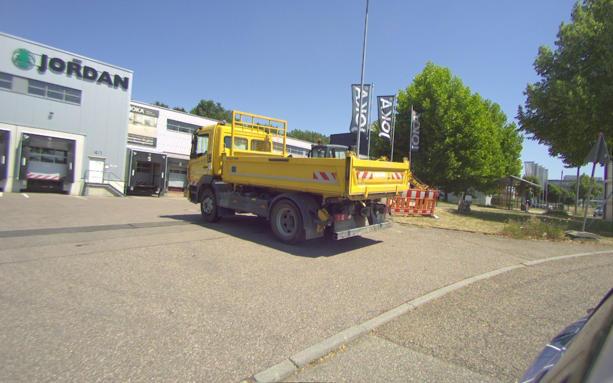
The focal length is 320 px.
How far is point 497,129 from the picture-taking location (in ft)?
87.8

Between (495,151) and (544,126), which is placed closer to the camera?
(544,126)

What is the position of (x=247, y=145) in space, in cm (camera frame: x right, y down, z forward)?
(-154, -115, 885)

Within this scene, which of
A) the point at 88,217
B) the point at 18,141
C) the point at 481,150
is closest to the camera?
the point at 88,217

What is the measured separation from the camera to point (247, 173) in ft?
25.6

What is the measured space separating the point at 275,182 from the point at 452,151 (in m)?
19.1

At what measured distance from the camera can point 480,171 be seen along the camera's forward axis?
23198 millimetres

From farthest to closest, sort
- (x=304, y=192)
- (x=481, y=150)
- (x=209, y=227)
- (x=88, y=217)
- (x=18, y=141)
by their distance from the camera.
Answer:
1. (x=18, y=141)
2. (x=481, y=150)
3. (x=88, y=217)
4. (x=209, y=227)
5. (x=304, y=192)

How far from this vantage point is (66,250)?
17.6ft

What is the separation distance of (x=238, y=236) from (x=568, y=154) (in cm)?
2155

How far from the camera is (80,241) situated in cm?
600

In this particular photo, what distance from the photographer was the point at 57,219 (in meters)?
7.90

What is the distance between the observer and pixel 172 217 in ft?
30.5

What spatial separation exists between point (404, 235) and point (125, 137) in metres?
33.8

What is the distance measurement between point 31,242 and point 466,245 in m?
9.03

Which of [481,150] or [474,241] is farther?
[481,150]

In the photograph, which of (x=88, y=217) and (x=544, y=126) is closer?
(x=88, y=217)

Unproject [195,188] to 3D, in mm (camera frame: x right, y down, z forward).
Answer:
(-3352, 8, 9917)

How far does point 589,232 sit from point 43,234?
13501 millimetres

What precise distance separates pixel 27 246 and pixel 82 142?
85.6 ft

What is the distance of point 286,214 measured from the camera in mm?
7249

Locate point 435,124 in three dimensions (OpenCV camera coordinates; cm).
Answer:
(1022, -467, 2435)

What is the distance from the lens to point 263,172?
7267 millimetres
